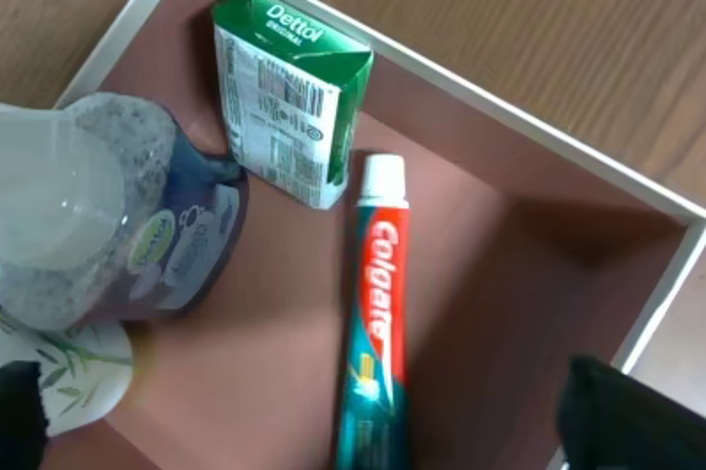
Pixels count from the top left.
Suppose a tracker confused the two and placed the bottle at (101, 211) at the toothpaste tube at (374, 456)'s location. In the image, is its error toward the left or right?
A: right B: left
A: right
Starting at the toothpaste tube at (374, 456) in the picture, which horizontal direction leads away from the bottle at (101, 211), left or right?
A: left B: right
B: right
